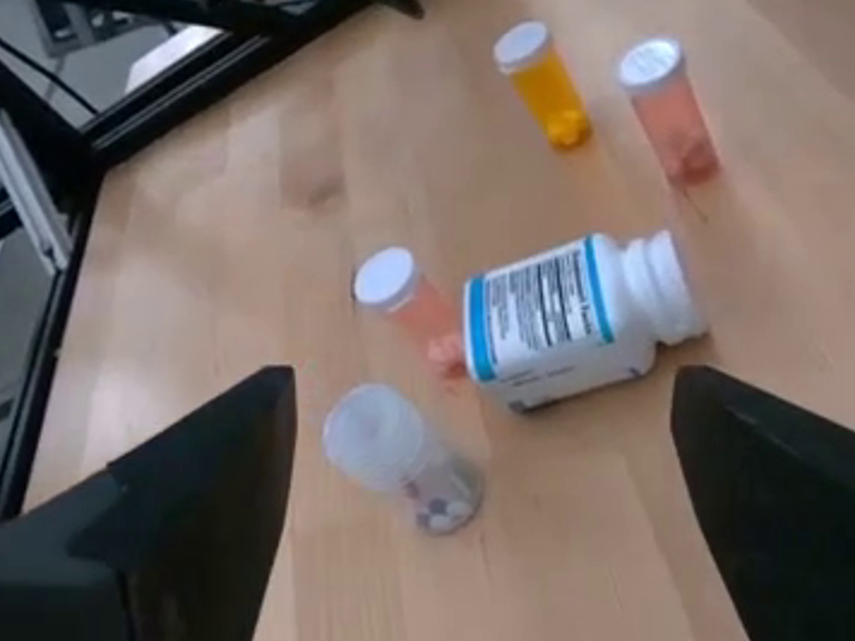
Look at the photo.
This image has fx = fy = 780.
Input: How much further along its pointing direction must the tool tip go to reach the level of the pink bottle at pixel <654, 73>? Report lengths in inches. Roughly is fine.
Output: Approximately 8 in
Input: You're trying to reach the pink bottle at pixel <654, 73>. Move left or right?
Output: Right
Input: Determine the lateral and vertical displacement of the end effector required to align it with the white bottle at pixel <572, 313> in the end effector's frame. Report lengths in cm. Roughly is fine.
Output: Right 4 cm, down 5 cm
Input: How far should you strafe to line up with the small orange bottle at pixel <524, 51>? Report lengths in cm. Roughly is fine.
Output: Right 3 cm
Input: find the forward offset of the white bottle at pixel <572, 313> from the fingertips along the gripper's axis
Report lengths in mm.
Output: Approximately 155 mm
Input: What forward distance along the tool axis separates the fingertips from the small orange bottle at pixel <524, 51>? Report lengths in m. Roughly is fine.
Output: Approximately 0.26 m
